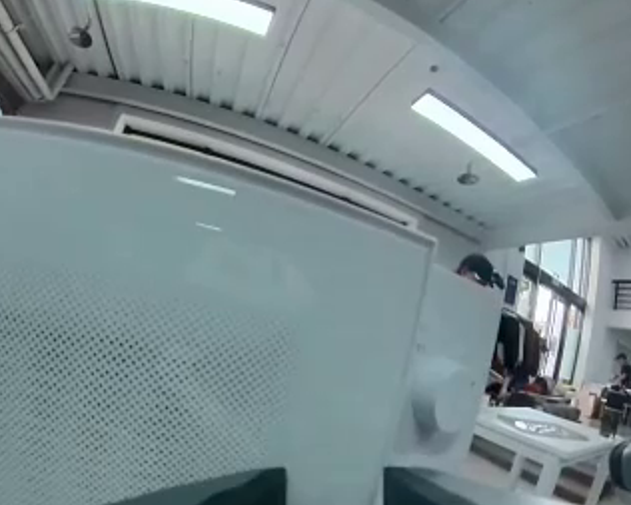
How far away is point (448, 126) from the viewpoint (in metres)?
1.916

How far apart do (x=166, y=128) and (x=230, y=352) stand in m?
3.257

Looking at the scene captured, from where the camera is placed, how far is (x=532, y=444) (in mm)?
710

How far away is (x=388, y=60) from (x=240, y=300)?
2.357m

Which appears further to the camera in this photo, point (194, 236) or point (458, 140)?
point (458, 140)

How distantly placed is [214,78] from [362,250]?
2926mm

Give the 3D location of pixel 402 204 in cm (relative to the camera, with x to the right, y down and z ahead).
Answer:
(99.9, -58.0, 349.4)

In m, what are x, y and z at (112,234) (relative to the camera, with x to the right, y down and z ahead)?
(-0.066, -0.008, 0.092)

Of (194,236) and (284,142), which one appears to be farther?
(284,142)

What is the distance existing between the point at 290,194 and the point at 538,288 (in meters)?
5.010

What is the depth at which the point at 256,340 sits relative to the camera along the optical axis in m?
0.096

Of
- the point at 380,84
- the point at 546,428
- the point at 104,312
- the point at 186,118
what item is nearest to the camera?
the point at 104,312

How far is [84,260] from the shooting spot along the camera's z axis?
8.8 centimetres

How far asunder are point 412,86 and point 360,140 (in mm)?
866

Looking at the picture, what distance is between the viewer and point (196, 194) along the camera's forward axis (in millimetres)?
103

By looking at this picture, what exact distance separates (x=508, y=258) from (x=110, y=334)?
4.689 metres

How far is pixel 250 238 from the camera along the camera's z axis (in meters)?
0.103

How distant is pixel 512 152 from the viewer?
194.6 centimetres

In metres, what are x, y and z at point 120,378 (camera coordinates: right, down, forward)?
(-0.064, 0.038, 0.083)

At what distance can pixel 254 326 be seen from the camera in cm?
9.7

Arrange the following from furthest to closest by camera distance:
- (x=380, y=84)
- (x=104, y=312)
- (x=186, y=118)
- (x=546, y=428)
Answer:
(x=186, y=118)
(x=380, y=84)
(x=546, y=428)
(x=104, y=312)

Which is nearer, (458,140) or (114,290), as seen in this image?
(114,290)

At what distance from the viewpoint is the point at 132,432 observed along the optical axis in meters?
0.081
